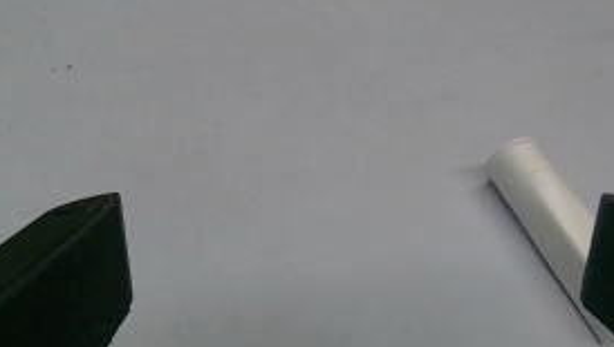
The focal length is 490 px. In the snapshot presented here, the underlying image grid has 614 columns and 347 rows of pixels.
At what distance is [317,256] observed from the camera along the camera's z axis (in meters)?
0.20

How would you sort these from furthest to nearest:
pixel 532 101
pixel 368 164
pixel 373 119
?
pixel 532 101 > pixel 373 119 > pixel 368 164

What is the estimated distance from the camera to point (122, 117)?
0.812ft

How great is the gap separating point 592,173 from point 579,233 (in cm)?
7.1

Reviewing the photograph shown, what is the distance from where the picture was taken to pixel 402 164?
23.9 centimetres

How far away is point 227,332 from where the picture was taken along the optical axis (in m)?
0.17

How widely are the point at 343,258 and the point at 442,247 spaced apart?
0.144 feet

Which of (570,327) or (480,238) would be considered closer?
(570,327)

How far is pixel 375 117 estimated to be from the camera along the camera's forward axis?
262mm

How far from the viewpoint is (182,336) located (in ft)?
0.56

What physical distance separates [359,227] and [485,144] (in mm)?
91

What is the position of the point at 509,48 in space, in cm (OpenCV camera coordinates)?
(13.3, -8.2, 32.0)

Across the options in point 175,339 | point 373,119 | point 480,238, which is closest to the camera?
point 175,339

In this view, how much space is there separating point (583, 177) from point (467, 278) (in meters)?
0.10

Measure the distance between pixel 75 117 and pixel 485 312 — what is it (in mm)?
210

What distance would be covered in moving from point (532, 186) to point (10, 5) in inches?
12.37

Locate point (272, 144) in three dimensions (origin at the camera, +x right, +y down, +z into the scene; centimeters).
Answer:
(-1.7, -1.4, 24.2)

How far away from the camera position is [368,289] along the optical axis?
0.621 ft

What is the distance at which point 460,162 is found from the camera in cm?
24.3

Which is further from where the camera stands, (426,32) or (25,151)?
(426,32)

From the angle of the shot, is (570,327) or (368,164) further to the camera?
(368,164)

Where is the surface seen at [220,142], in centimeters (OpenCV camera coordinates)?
(-4.2, -1.5, 24.1)

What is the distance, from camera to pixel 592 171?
0.802 ft
